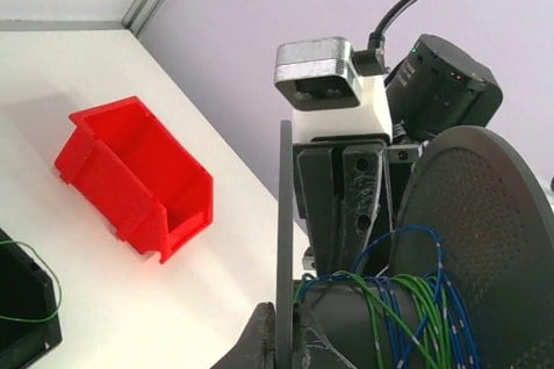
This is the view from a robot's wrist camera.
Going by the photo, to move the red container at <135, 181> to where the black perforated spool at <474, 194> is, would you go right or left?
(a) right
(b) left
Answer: (a)
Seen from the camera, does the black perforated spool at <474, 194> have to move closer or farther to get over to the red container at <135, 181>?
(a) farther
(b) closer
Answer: (a)
